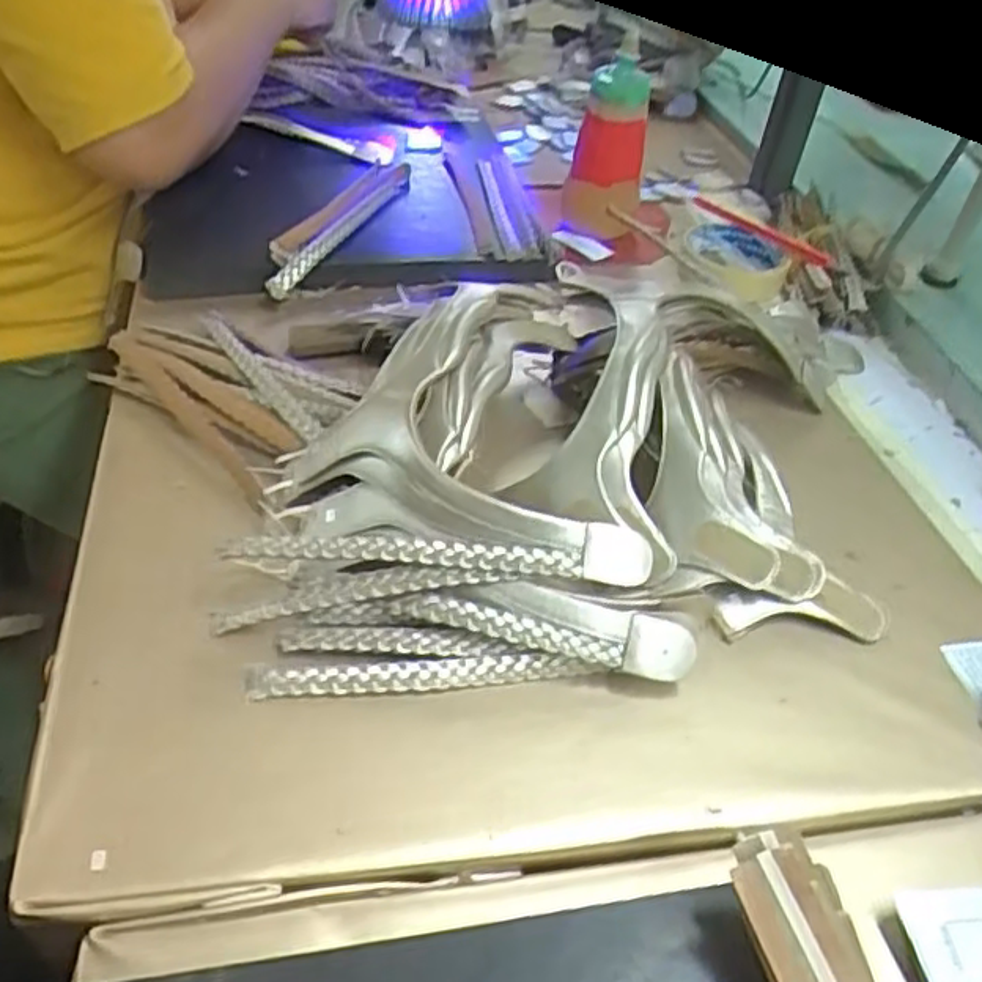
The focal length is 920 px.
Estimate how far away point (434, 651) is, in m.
0.412
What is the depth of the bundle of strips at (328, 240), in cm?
71.0
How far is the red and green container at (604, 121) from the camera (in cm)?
75.6
